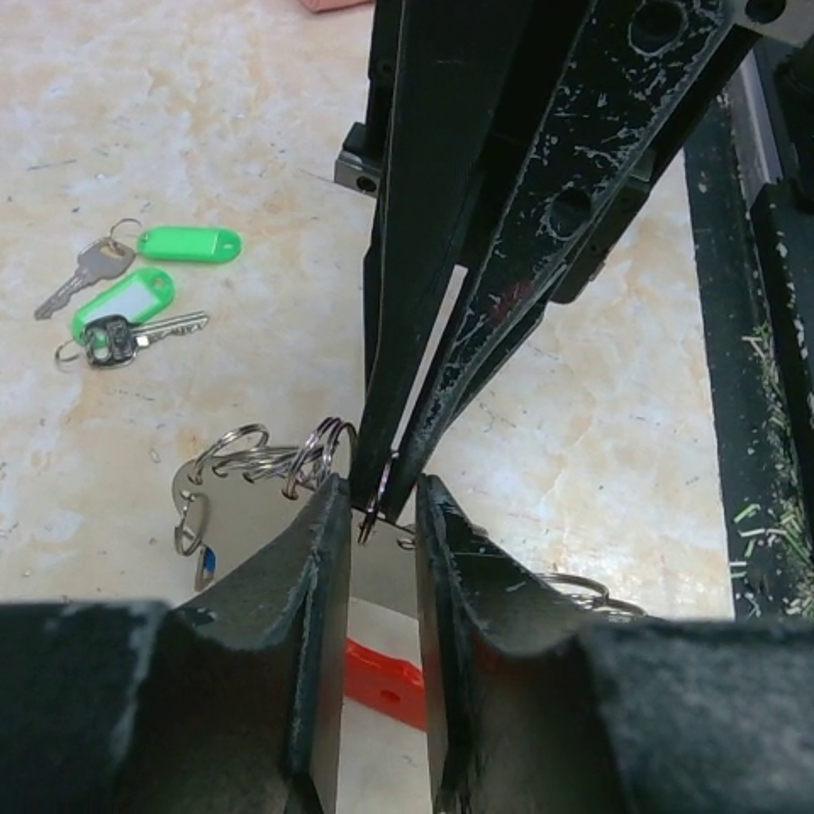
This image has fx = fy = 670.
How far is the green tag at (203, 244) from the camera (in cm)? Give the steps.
Actual span ≈ 4.9 cm
Edges: (138, 241), (241, 246)
Span in the image = √((241 − 138)² + (246 − 241)²) = 103 px
Distance from the camera = focal length × actual span ÷ span in the image = 670 × 4.9 ÷ 103 = 31.9 cm
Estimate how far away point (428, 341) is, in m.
0.144
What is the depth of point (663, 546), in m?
0.245
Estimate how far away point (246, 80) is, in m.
0.386
